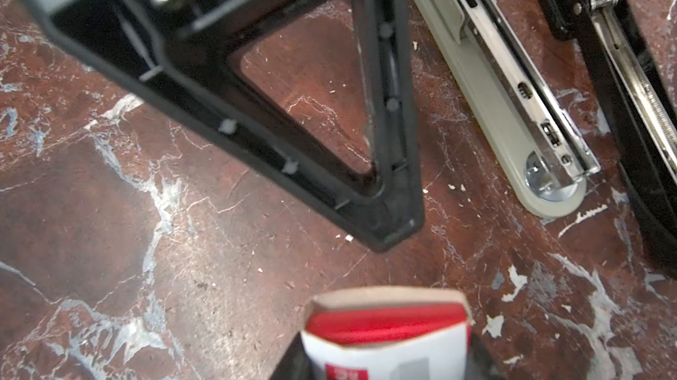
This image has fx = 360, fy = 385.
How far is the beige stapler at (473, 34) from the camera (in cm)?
19.0
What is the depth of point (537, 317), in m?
0.181
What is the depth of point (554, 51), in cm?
21.7
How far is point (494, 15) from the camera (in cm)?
19.1
